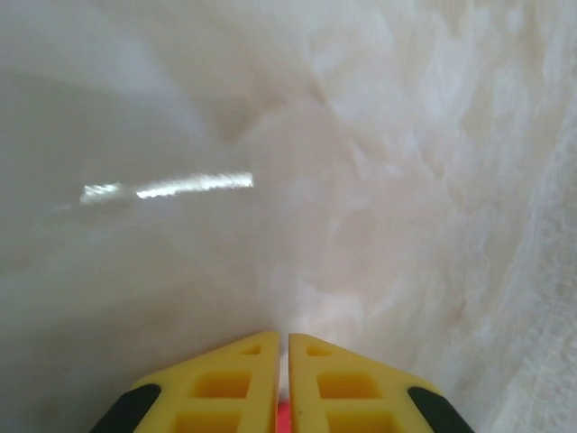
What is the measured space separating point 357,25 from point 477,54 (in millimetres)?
69

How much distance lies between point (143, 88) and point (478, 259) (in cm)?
16.2

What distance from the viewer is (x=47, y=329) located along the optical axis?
0.201 ft

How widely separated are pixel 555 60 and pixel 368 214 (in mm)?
162

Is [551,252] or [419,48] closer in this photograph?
[419,48]

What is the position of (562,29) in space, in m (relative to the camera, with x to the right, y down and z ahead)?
(0.146, -0.099, 0.184)

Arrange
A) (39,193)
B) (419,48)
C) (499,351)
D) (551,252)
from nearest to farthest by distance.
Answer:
1. (39,193)
2. (419,48)
3. (499,351)
4. (551,252)

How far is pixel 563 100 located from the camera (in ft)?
0.666

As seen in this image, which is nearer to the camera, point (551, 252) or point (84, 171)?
point (84, 171)

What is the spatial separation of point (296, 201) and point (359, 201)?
0.025 meters

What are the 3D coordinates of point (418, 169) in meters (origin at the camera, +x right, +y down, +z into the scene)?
(0.047, -0.018, 0.123)

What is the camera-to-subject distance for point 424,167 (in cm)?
12.5

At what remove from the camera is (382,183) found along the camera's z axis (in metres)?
0.112

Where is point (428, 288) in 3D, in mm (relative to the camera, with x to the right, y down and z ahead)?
(59, 28, 142)

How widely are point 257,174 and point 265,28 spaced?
0.032 meters

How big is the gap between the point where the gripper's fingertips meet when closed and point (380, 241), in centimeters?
4.7

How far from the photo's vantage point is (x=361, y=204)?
0.353 feet

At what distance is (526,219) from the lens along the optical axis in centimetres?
20.0

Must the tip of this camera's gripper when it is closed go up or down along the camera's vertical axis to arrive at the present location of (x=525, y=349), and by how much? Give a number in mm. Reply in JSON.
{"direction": "down", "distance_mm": 55}

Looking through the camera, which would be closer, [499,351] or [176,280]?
[176,280]

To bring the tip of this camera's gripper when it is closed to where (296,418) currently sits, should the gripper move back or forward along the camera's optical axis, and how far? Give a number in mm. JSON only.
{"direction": "back", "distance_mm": 37}

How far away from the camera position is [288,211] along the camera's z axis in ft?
0.296

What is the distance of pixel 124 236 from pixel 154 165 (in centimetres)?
1.5

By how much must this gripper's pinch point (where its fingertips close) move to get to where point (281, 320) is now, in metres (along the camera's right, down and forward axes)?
(-0.001, -0.007, 0.002)

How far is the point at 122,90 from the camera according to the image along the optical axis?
2.44 inches

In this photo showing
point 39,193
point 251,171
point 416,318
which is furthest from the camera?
point 416,318

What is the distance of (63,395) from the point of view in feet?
0.213
